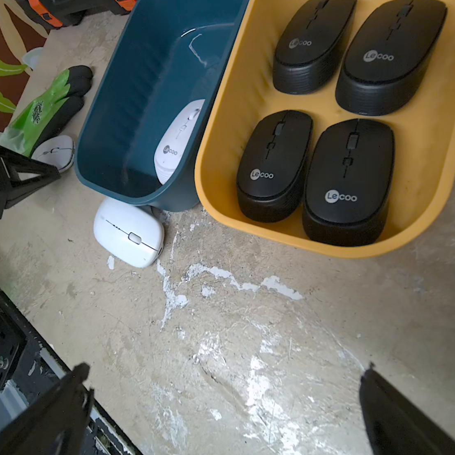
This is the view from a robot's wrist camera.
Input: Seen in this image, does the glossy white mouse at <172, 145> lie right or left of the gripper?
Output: left
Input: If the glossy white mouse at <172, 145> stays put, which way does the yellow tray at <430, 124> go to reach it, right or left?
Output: left
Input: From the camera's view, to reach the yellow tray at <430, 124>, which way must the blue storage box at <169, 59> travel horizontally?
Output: right
